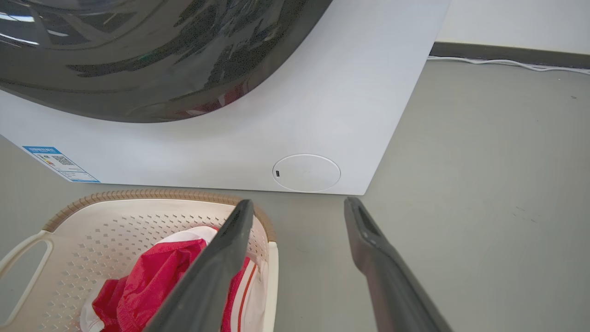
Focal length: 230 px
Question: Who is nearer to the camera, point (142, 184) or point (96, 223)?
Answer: I'd say point (96, 223).

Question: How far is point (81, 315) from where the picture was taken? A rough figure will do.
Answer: 29 centimetres, roughly.

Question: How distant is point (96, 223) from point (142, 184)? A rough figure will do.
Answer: Approximately 12 centimetres.

